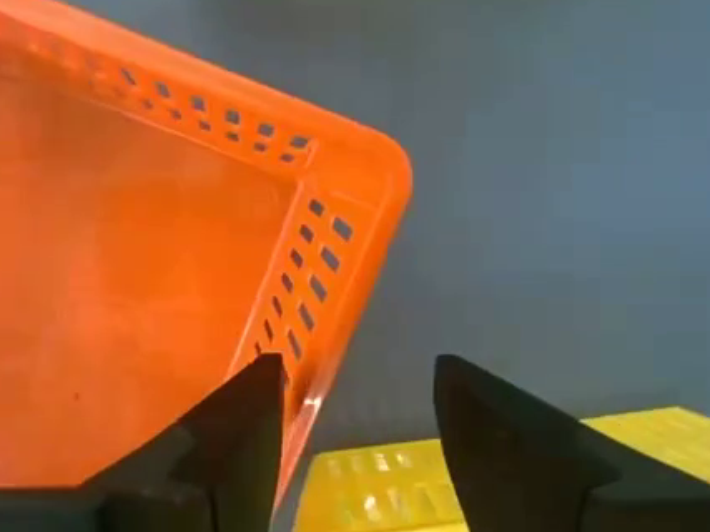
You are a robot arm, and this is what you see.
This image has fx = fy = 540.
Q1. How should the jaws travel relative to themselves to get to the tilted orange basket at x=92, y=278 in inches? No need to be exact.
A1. left by 3, up by 0, forward by 2

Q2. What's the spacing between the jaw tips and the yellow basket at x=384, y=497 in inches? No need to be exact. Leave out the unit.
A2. 2

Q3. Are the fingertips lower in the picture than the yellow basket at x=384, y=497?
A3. no

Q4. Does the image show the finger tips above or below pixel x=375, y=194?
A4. below

